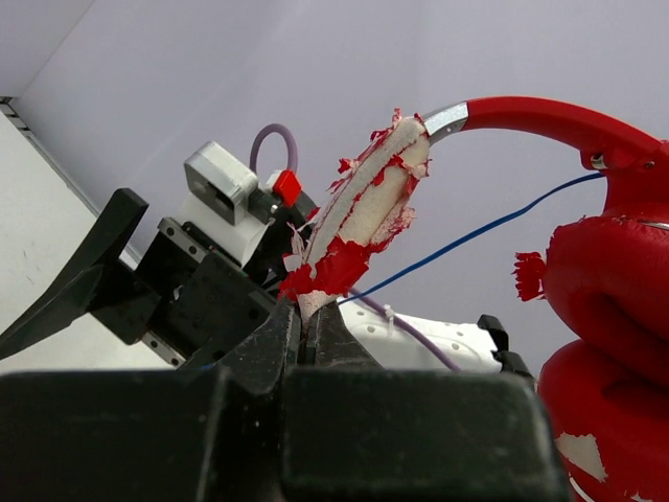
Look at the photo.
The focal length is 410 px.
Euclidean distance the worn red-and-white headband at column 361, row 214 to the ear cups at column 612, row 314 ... 0.102 metres
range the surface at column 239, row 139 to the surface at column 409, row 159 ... 0.636 metres
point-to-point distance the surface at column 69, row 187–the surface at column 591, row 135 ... 0.781 metres
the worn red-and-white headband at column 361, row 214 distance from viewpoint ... 0.124 metres
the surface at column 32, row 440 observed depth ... 0.031 metres
